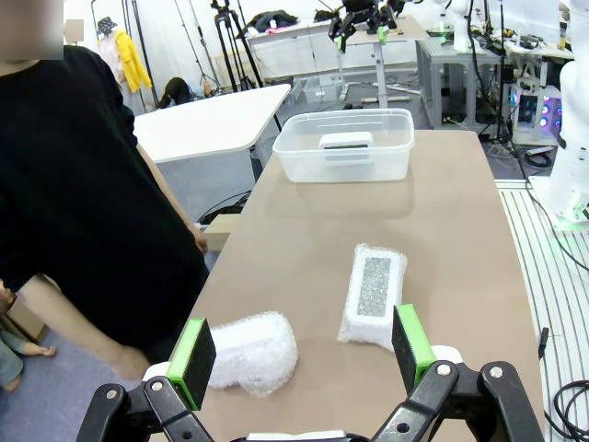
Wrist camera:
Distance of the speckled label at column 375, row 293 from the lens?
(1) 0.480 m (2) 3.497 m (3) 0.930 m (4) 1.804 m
(1)

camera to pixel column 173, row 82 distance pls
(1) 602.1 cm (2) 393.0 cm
(2)

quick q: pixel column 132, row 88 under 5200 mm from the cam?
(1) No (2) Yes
(2)

